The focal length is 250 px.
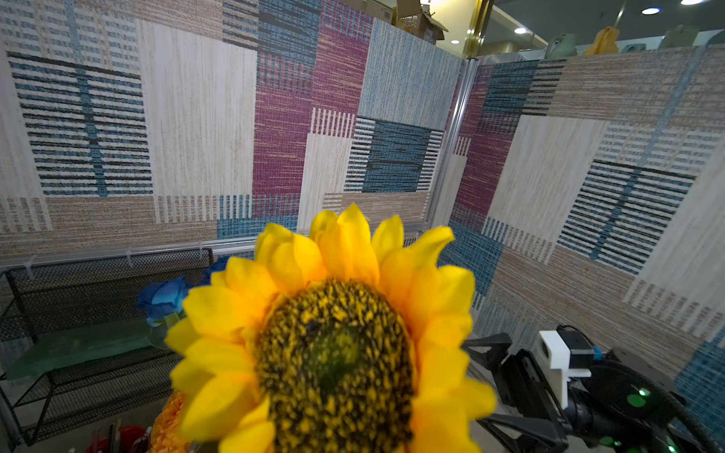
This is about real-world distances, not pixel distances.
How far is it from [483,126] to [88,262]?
3.561 feet

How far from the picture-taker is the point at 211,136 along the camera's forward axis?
54.9 centimetres

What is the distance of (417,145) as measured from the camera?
2.871 feet

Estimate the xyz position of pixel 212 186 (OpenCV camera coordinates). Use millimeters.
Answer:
(-320, -73, 589)

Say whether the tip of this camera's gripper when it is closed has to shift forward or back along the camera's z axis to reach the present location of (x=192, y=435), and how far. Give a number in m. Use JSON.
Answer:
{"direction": "back", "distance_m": 0.033}

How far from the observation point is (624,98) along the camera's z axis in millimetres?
559

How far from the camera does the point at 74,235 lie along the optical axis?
48.9 centimetres

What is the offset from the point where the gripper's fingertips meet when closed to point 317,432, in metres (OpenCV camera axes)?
(-0.008, -0.001, -0.032)

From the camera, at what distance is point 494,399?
7.2cm

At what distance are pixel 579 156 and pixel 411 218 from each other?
52.4 cm

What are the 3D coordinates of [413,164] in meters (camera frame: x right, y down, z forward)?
(0.221, -0.187, 0.899)

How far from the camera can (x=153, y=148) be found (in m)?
0.50

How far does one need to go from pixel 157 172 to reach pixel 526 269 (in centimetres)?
98.7

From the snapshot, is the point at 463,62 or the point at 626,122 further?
the point at 463,62

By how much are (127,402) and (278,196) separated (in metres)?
0.53

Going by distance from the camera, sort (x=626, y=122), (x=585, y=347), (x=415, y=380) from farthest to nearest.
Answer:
(x=626, y=122), (x=585, y=347), (x=415, y=380)

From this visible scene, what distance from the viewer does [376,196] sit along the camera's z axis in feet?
2.85

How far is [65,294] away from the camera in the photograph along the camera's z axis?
0.50 metres

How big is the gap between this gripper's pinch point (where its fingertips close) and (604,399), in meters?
0.43

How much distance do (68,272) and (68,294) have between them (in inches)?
1.81

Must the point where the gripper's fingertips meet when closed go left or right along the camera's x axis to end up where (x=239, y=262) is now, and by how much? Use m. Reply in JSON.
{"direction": "left", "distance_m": 0.037}

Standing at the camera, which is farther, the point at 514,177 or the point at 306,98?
the point at 514,177

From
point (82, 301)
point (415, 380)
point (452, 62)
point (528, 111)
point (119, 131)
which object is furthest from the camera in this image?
point (452, 62)

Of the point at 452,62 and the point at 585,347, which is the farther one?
the point at 452,62

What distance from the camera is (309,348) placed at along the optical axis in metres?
0.07

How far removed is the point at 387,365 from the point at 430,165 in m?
0.95

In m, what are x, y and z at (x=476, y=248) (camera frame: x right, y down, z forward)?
(0.447, 0.093, 0.902)
